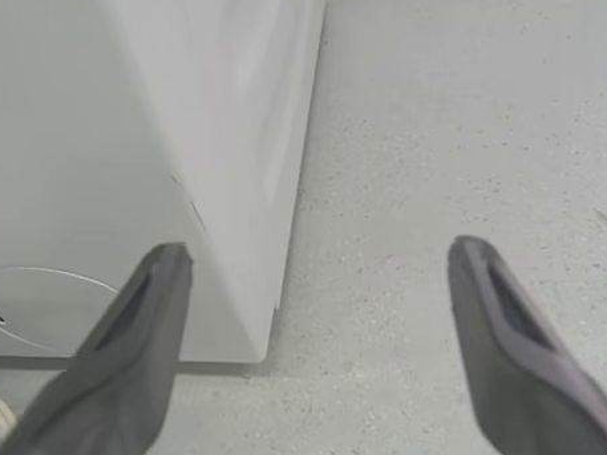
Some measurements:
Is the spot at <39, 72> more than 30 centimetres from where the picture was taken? No
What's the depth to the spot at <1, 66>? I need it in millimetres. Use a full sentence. Looking through the camera, the spot at <1, 66> is about 233 millimetres away.
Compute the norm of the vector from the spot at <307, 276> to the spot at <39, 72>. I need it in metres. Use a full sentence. A straight line from the spot at <307, 276> to the spot at <39, 72> would be 0.287 metres long.
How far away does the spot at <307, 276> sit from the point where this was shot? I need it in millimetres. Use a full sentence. From the viewpoint of this photo, the spot at <307, 276> is 487 millimetres away.
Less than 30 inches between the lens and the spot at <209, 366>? Yes
